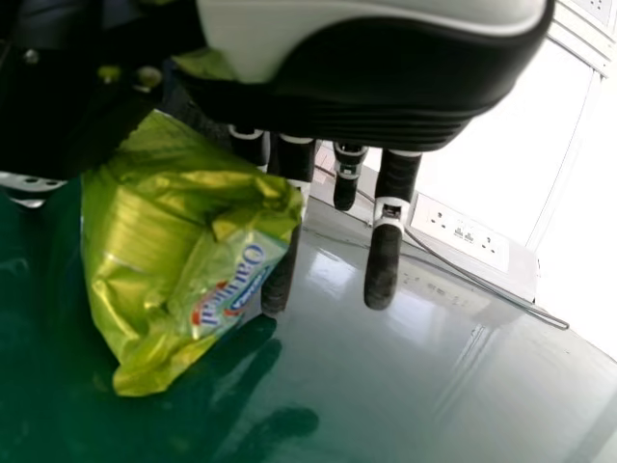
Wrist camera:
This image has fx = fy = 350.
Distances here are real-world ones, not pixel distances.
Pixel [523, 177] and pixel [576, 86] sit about 27 cm from each other.
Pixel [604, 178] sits 69 cm from the camera.
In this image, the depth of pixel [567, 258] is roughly 73 cm.
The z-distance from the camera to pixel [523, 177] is 73 cm.
